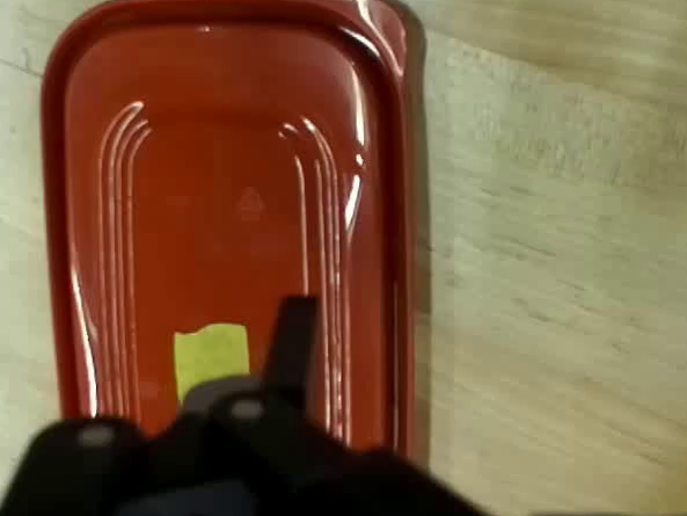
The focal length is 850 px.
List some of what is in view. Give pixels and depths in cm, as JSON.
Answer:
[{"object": "red lid", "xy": [225, 208], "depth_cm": 25.6}]

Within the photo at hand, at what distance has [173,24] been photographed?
245 mm

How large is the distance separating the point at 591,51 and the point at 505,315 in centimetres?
7.9

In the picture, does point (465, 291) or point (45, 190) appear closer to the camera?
point (465, 291)

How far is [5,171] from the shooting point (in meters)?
0.288

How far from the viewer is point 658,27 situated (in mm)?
217

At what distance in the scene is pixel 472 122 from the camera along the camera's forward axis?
23.8 cm

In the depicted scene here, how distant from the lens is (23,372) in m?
0.306

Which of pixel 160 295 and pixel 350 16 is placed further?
pixel 160 295

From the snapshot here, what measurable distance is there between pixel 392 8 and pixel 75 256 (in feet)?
0.412

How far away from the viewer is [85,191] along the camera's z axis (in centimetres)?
26.6

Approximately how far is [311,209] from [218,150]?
32 mm

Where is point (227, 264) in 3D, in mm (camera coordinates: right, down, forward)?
(-35, 2, 260)

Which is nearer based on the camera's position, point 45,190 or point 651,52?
point 651,52

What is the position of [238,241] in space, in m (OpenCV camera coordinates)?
(-0.031, -0.005, 0.257)

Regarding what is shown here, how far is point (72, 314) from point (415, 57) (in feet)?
0.449

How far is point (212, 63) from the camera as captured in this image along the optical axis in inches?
9.62

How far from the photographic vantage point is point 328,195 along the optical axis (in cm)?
24.5
